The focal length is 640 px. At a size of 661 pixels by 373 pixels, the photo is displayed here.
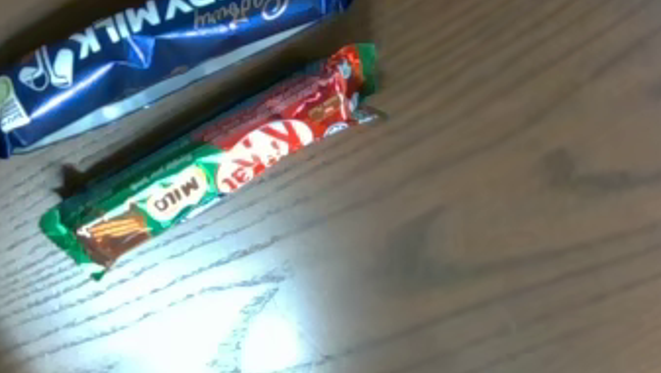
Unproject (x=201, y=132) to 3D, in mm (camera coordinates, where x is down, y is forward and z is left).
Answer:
(-20, 235, 49)

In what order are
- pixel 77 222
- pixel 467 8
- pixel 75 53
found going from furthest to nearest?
pixel 467 8 → pixel 77 222 → pixel 75 53

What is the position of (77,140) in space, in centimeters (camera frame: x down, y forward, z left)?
(-1.8, 24.1, 9.9)

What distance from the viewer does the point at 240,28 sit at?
21.1 cm

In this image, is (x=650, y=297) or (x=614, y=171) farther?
(x=650, y=297)

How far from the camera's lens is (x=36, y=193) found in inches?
9.67

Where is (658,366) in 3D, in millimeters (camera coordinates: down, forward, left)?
(91, 337, -164)

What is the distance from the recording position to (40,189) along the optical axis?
0.245m

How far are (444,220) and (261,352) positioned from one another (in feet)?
0.336

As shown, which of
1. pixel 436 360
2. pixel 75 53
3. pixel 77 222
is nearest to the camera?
pixel 75 53

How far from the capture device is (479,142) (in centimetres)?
27.3

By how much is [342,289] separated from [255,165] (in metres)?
0.083

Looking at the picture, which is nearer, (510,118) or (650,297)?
(510,118)

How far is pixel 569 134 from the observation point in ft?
0.916

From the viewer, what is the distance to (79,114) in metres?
0.215

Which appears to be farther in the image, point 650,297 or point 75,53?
point 650,297

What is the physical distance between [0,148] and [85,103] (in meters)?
0.034

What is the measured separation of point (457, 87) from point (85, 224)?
0.155 metres

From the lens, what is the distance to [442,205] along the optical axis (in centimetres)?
28.1

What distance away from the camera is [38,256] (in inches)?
10.05

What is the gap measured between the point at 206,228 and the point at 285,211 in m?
0.034

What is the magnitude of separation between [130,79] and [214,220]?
2.95 inches

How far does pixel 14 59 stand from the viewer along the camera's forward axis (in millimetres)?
226
